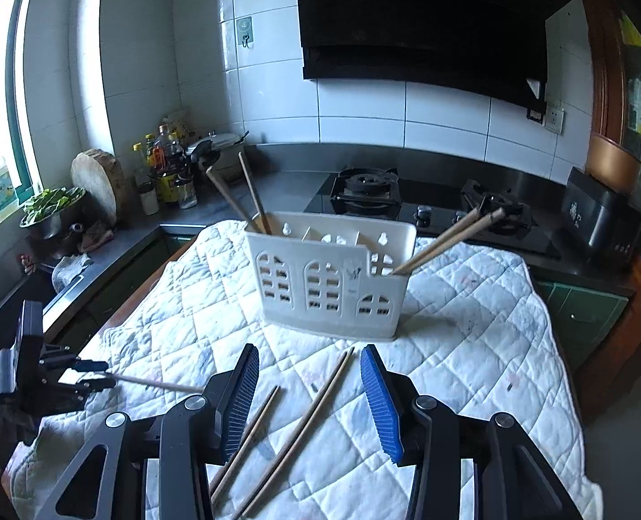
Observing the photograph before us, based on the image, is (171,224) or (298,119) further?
(298,119)

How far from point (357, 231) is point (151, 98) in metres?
1.114

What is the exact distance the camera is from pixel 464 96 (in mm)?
785

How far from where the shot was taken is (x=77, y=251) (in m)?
0.641

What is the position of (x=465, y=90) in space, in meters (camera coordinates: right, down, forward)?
(0.498, -0.590, 0.722)

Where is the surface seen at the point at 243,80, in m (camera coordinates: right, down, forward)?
(-0.306, -0.752, 0.942)

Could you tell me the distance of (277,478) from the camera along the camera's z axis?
7.96 inches

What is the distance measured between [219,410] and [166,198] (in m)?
0.968

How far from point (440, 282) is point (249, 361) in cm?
41.7

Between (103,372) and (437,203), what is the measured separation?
92.0 centimetres

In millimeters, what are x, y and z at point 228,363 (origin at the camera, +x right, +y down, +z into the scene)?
(-117, 130, 321)

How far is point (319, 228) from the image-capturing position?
346 mm

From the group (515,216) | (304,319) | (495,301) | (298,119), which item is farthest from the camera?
(298,119)

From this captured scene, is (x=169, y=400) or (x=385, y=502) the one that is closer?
(x=385, y=502)

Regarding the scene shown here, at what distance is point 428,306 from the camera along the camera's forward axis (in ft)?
1.325

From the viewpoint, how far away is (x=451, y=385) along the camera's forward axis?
0.931 feet

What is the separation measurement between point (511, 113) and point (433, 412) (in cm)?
114.7

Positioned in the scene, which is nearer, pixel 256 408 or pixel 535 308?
pixel 256 408

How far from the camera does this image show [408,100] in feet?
2.817

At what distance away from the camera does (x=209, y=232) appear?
0.622 meters

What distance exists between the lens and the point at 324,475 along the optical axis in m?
0.205

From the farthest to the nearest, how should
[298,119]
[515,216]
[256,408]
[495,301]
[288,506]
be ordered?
[298,119], [515,216], [495,301], [256,408], [288,506]

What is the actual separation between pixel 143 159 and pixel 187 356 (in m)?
0.886
